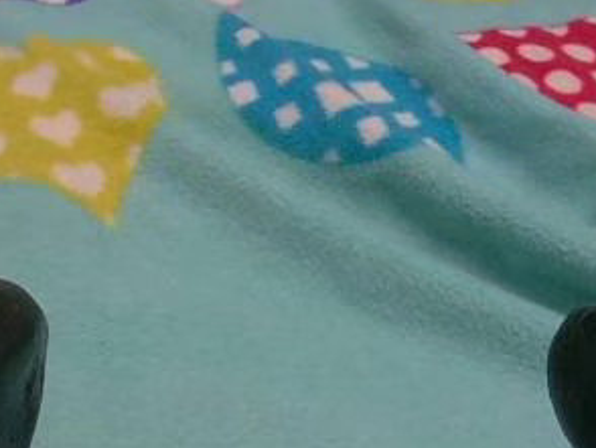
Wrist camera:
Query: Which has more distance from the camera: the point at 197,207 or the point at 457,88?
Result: point at 457,88
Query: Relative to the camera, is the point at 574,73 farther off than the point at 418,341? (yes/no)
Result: yes
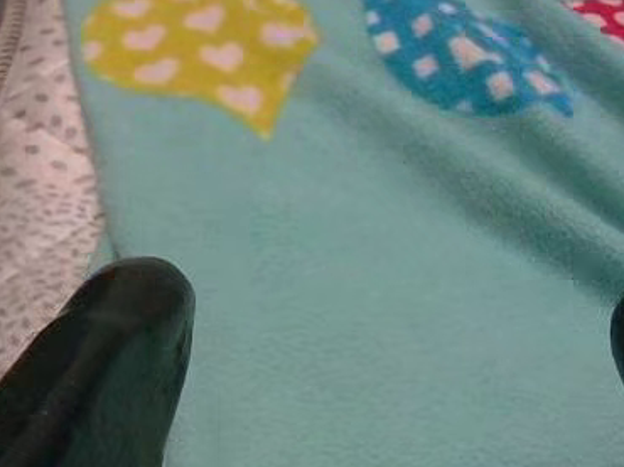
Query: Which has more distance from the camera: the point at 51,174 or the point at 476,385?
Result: point at 51,174
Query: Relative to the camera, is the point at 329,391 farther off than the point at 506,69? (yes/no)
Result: no
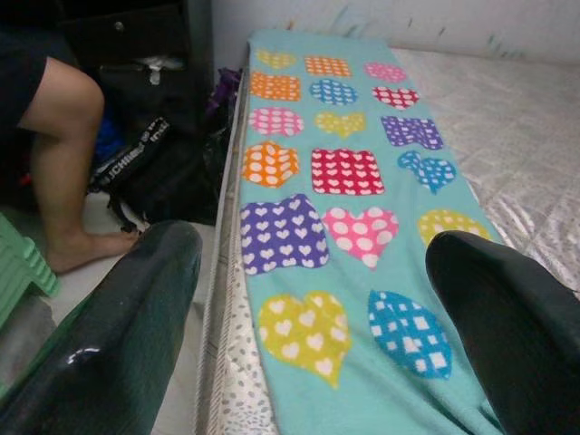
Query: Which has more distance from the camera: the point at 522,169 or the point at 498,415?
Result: point at 522,169
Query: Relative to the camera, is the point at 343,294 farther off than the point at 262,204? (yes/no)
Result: no
